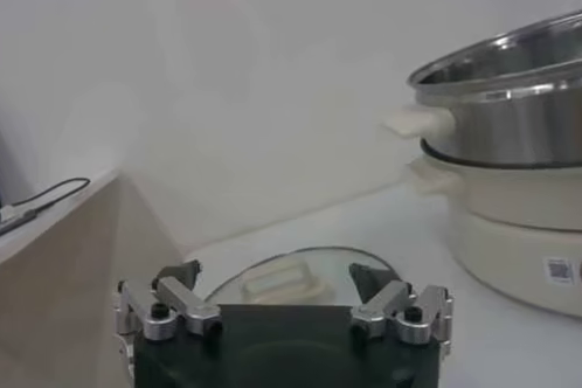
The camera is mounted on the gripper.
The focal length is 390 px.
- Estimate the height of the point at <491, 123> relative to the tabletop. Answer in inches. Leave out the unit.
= 7.3
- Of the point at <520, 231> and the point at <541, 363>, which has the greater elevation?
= point at <520, 231>
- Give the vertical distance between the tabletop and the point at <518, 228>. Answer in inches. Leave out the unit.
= 3.4
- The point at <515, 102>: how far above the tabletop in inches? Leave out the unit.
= 7.9
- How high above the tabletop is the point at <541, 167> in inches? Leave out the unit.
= 5.9
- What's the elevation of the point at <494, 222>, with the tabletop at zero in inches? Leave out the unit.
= 3.4
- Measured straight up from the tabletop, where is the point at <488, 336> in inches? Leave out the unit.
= 0.0
